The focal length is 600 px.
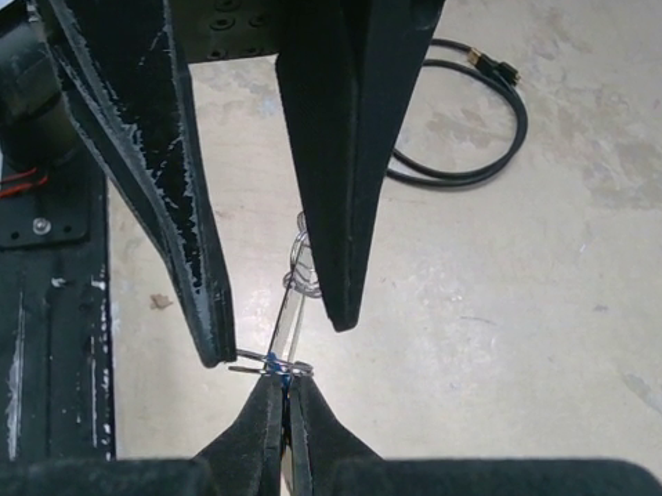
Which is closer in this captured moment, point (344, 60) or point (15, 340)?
point (344, 60)

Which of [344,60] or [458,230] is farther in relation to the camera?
[458,230]

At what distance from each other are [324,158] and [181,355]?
32.6 centimetres

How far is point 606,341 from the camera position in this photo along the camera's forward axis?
46.0cm

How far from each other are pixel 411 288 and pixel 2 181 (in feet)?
1.118

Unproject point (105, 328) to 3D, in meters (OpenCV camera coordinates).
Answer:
(-0.166, 0.059, 0.432)

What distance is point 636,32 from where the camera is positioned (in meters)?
0.642

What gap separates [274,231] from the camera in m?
0.486

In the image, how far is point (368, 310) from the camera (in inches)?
18.00

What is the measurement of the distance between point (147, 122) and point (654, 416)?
1.458ft

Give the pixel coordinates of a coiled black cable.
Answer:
(471, 113)

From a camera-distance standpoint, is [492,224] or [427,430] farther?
[492,224]

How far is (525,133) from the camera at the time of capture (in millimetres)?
553

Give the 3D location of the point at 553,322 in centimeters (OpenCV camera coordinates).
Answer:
(16.8, 5.7, 46.4)

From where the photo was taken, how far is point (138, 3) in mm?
92

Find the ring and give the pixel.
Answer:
(301,288)

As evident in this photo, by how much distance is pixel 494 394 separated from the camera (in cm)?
43.2

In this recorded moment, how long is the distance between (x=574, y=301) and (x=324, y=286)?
378mm

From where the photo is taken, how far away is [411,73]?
0.118 meters
